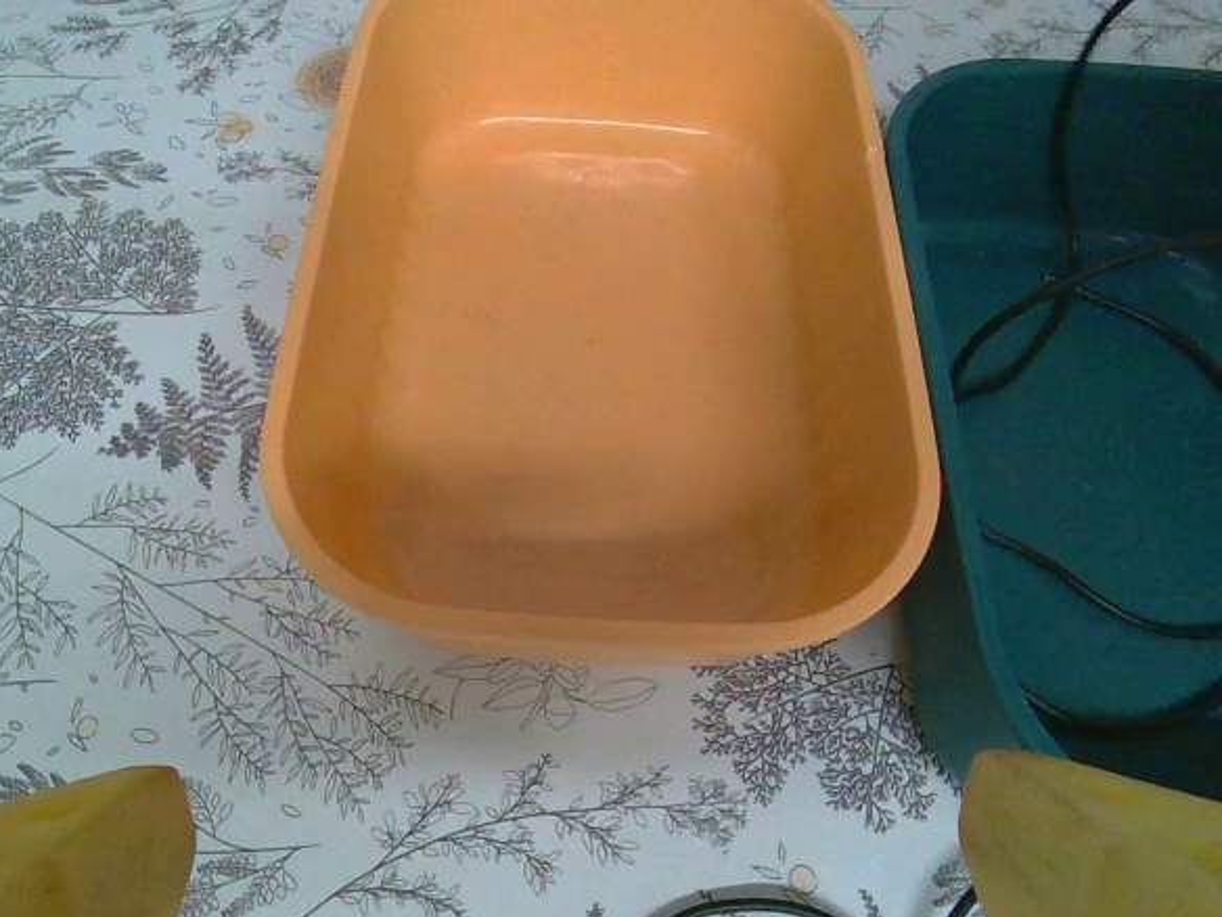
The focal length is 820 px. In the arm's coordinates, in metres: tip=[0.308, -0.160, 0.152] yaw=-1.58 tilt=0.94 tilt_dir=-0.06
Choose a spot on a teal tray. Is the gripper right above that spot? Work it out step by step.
Teal tray: at (1089, 459)
Going straight down, the gripper lands at: (537, 873)
Error right in the image ~ 0.185 m
Error up in the image ~ 0.125 m
Image right, in the arm's axes = (cos(yaw), sin(yaw)) = (cos(-1.58), sin(-1.58)) = (-0.009, -1.000)
Image up, in the arm's axes = (-sin(yaw), cos(yaw)) = (1.000, -0.009)
Move = error right * image right + error up * image up = 0.185 * (-0.009, -1.000) + 0.125 * (1.000, -0.009) = (0.123, -0.186) m
Target = tip + move = (0.308, -0.160) + (0.123, -0.186) = (0.431, -0.346) m
Length of the move = sqrt(0.123**2 + (-0.186)**2) = 0.223 m
Lined up (within 0.02 m)? 0.223 >= 0.02, so no
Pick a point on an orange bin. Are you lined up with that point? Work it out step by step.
Orange bin: at (601, 413)
Going straight down, the gripper lands at: (537, 873)
Error right in the image ~ 0.021 m
Error up in the image ~ 0.139 m
Image right, in the arm's axes = (cos(yaw), sin(yaw)) = (cos(-1.58), sin(-1.58)) = (-0.009, -1.000)
Image up, in the arm's axes = (-sin(yaw), cos(yaw)) = (1.000, -0.009)
Move = error right * image right + error up * image up = 0.021 * (-0.009, -1.000) + 0.139 * (1.000, -0.009) = (0.139, -0.022) m
Target = tip + move = (0.308, -0.160) + (0.139, -0.022) = (0.447, -0.182) m
Length of the move = sqrt(0.139**2 + (-0.022)**2) = 0.141 m
Lined up (within 0.02 m)? 0.141 >= 0.02, so no
